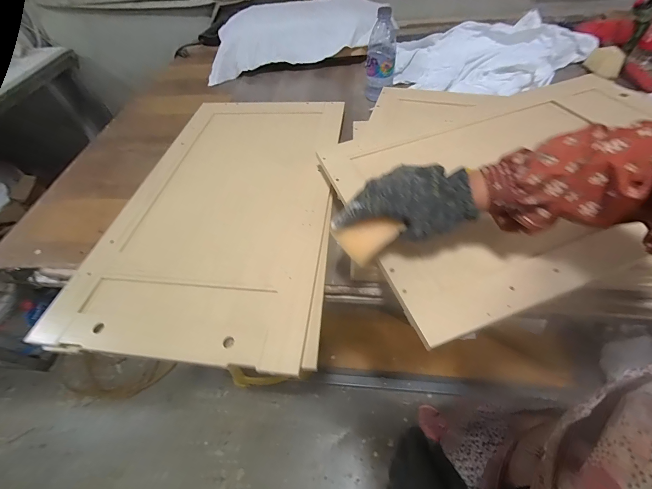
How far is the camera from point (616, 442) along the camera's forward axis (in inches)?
7.90

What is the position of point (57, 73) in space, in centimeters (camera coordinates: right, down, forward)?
(-119.0, -75.9, 123.5)

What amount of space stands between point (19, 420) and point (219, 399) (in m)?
0.735

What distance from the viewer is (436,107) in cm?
60.7

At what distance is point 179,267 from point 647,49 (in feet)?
3.978

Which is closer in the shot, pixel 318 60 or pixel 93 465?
pixel 318 60

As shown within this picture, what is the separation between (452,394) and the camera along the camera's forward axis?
41.09 inches

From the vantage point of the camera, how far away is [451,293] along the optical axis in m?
0.335

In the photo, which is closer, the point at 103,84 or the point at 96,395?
the point at 96,395

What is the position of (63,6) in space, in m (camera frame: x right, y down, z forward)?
(-1.086, -0.985, 1.154)

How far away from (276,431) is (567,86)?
1312 mm

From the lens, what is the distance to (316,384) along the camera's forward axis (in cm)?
108.5

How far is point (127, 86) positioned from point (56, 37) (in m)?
0.281

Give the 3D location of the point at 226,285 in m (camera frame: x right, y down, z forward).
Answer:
(-0.148, 0.061, 0.414)

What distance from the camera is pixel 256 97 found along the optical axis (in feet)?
2.870

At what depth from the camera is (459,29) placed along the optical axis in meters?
0.790

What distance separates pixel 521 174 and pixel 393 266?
0.166 meters

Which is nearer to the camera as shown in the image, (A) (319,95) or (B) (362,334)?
(A) (319,95)

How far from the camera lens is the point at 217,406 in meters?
1.055

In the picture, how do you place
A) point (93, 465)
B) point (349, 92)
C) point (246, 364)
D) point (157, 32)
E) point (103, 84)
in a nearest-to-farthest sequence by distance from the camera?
point (246, 364) → point (349, 92) → point (93, 465) → point (157, 32) → point (103, 84)

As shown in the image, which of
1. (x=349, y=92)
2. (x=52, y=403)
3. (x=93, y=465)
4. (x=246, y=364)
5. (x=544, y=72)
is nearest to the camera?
(x=246, y=364)

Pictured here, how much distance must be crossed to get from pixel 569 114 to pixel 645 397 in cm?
54.0

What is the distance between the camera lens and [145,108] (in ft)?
2.664
